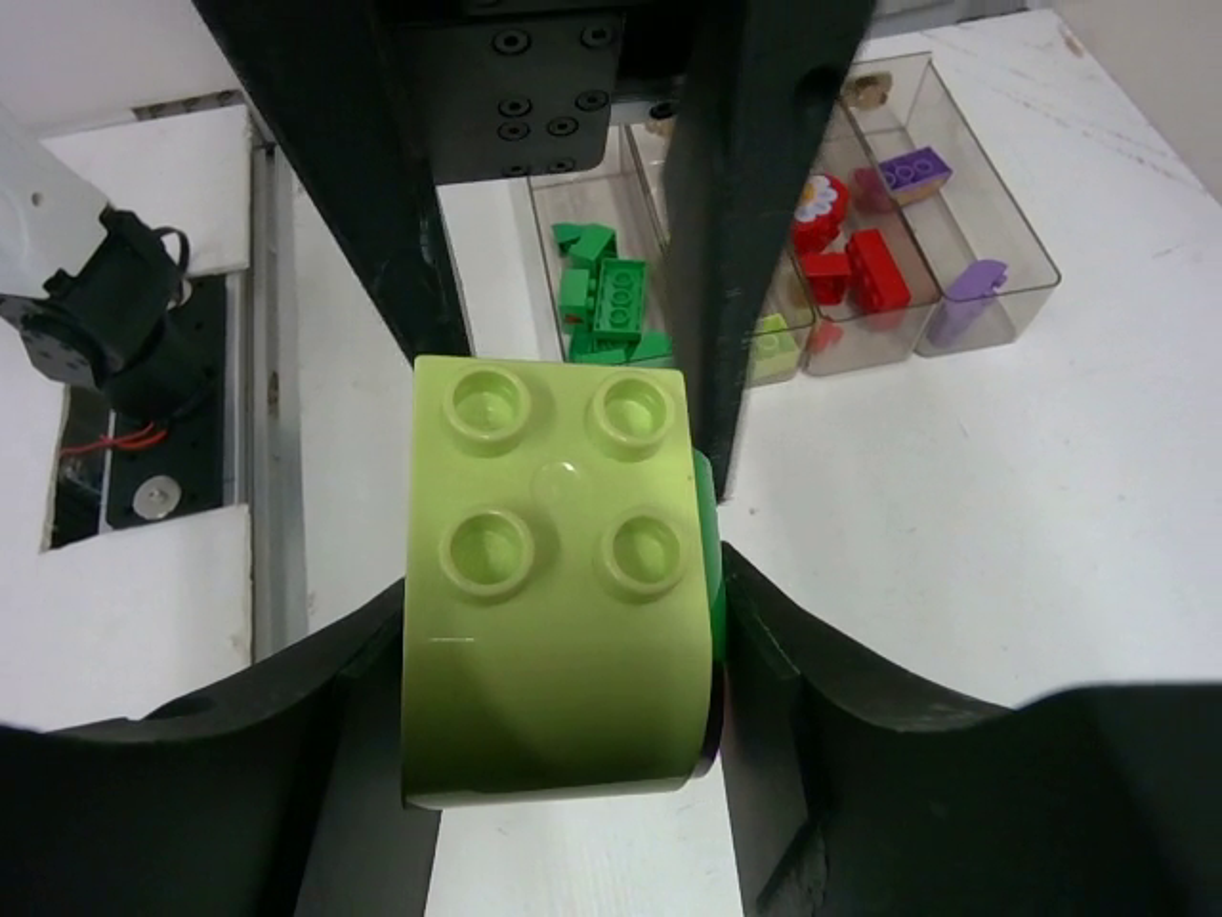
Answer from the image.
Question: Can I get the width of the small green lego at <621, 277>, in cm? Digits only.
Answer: 3.2

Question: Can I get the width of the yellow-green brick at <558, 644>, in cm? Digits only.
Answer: 4.0

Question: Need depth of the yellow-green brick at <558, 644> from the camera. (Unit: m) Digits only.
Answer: 0.098

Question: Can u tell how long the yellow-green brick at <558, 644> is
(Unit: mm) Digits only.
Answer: 59

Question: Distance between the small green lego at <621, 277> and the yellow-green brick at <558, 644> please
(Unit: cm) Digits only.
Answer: 44.8

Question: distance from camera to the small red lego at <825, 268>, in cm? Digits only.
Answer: 50.4

